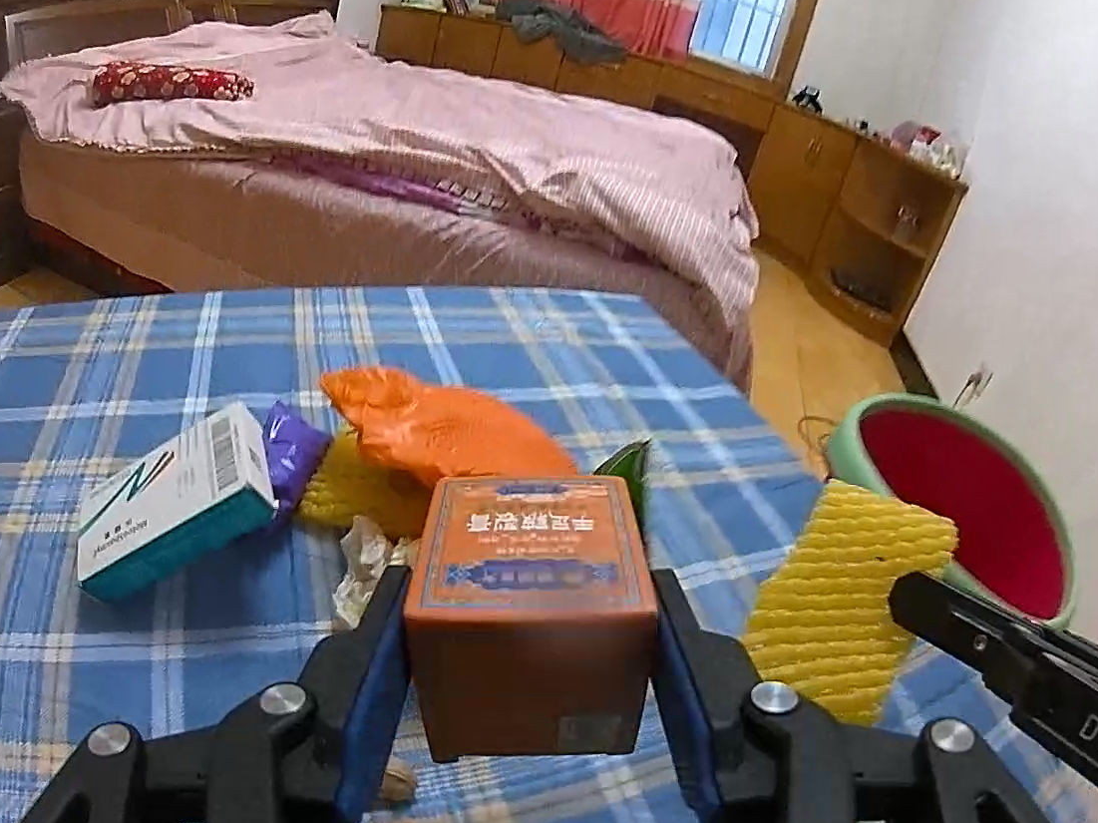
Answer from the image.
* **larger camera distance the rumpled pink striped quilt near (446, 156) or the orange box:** the rumpled pink striped quilt
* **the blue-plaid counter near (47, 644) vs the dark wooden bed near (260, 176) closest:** the blue-plaid counter
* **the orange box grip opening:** 4.3 cm
